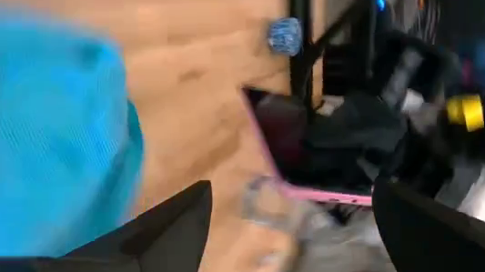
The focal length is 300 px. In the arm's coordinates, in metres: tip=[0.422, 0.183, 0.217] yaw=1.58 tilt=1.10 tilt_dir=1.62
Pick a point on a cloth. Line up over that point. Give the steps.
Cloth: at (52, 135)
Spot straight below the gripper: (37, 131)
Offset right in the image ≈ 0.007 m
Offset up in the image ≈ -0.004 m
Image right, in the arm's axes = (cos(yaw), sin(yaw)) = (cos(1.58), sin(1.58)) = (-0.009, 1.000)
Image up, in the arm's axes = (-sin(yaw), cos(yaw)) = (-1.000, -0.009)
Move = offset right × image right + offset up × image up = 0.007 × (-0.009, 1.000) + (-0.004) × (-1.000, -0.009) = (0.004, 0.007) m
New position = tip + move = (0.422, 0.183) + (0.004, 0.007) = (0.426, 0.190) m
Length of the move = √(0.004² + 0.007²) = 0.008 m
Lined up to begin with (within 0.02 m)? 0.008 < 0.02, so yes
